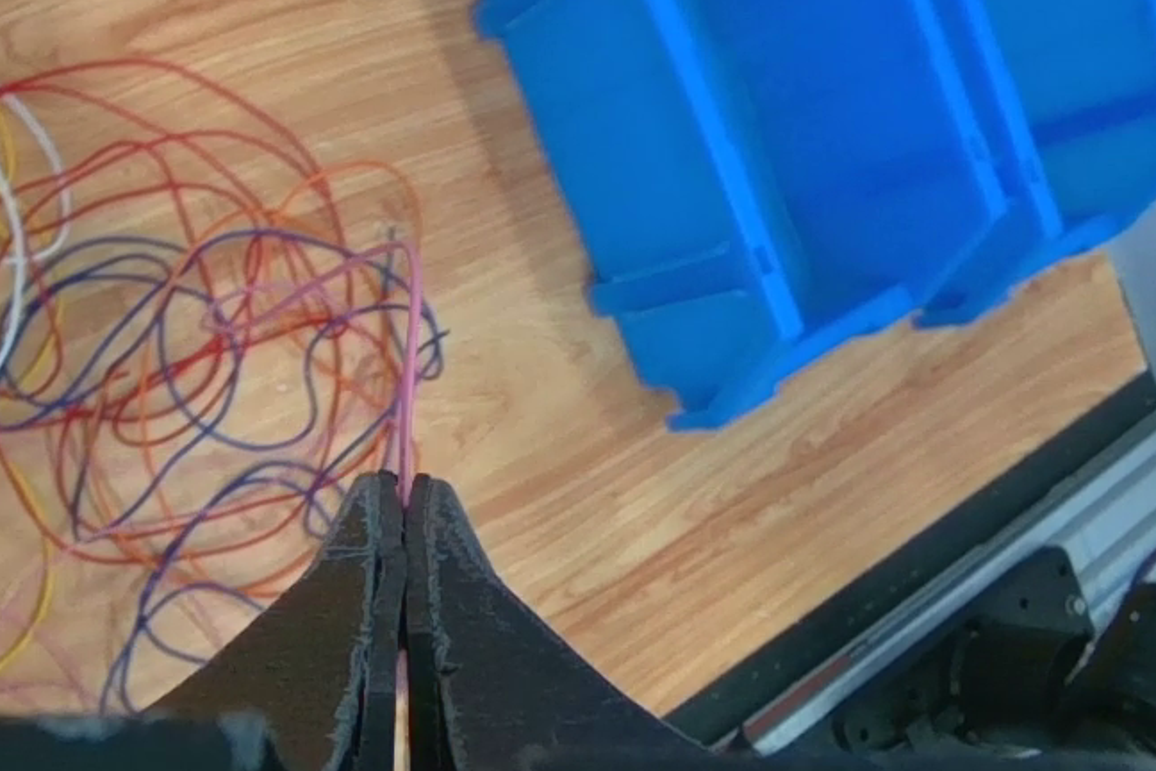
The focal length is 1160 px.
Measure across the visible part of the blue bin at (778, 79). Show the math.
Real size ≈ 17.7 cm
Endpoints: (553, 171), (935, 17)
Size in pixels = √((935 - 553)² + (171 - 17)²) = 412 px
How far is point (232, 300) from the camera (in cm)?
46.1
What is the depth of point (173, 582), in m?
0.439
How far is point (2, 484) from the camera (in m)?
0.415
